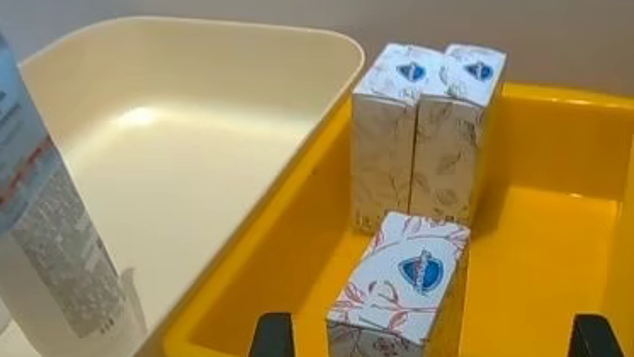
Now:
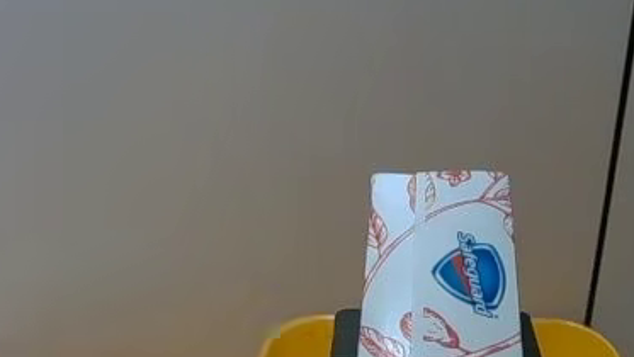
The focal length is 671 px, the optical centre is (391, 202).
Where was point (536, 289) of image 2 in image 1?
out of view
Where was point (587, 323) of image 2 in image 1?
out of view
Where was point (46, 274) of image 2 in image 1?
out of view
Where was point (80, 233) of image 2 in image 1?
out of view
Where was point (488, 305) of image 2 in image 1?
moved
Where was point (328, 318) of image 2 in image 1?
out of view
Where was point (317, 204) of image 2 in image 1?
out of view
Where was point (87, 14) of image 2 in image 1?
out of view
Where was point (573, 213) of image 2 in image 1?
out of view
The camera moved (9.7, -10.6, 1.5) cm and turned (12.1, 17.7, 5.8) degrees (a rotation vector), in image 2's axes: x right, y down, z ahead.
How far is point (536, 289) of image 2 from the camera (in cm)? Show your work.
In image 1: out of view, so can't triangulate
Depth ≈ 39.6 cm
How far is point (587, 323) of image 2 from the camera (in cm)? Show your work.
In image 1: out of view, so can't triangulate
Depth ≈ 40.5 cm
